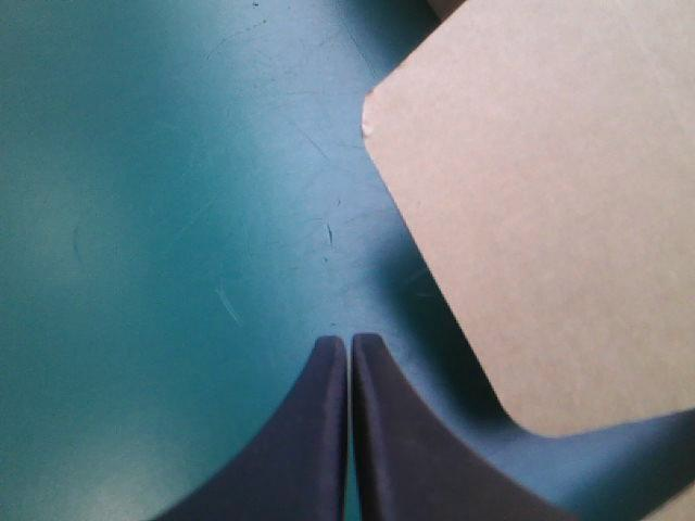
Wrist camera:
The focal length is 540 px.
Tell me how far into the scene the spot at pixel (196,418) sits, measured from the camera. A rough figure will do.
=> 21 cm.
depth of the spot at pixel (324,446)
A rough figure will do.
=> 7 cm.
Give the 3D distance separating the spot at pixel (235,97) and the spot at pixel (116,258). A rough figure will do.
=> 10 cm.
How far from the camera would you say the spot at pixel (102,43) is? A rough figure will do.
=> 28 cm.
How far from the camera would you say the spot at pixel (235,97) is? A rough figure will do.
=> 27 cm.
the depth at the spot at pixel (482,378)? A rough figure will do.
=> 22 cm.
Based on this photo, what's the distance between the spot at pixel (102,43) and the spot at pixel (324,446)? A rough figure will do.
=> 28 cm.
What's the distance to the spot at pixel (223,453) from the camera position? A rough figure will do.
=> 21 cm.
